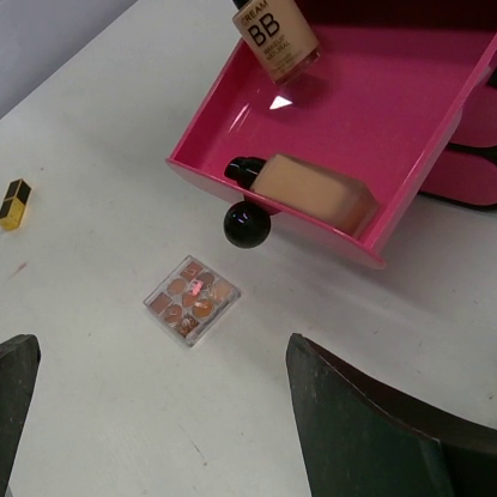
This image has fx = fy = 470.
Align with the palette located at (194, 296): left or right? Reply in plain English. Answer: Right!
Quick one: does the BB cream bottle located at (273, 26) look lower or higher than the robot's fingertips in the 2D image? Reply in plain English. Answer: In the 2D image, the BB cream bottle located at (273, 26) appears higher than the robot's fingertips.
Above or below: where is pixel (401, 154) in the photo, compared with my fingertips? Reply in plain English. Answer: In the photo, pixel (401, 154) is above the fingertips.
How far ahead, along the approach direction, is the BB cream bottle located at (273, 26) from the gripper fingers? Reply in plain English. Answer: 236mm more.
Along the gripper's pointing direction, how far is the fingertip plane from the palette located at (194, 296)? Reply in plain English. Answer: 190mm forward.
